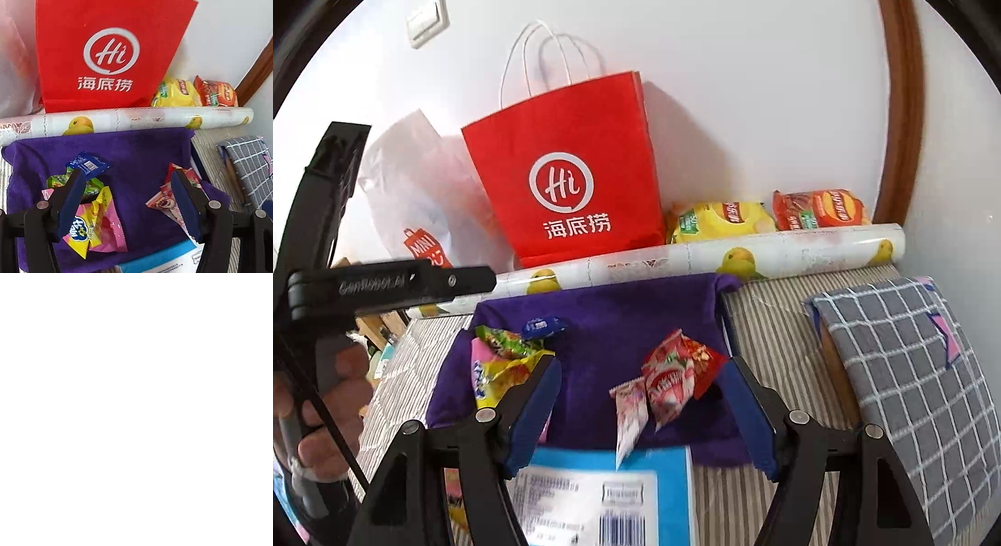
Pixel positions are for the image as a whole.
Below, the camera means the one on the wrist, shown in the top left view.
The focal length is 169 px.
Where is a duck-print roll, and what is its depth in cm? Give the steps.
Position in the image: (87, 124)
Edges: (91, 110), (93, 133)
Apparent span = √((93 - 91)² + (133 - 110)²) = 23 px
Real span ≈ 3.8 cm
Distance = focal length · real span / apparent span = 169 · 3.8 / 23 = 27.9 cm
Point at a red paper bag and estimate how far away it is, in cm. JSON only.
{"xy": [109, 48], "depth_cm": 22.4}
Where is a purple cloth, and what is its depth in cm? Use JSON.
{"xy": [137, 154], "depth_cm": 31.2}
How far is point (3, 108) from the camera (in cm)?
22.5
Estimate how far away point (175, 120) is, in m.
0.333
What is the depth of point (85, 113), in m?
0.270
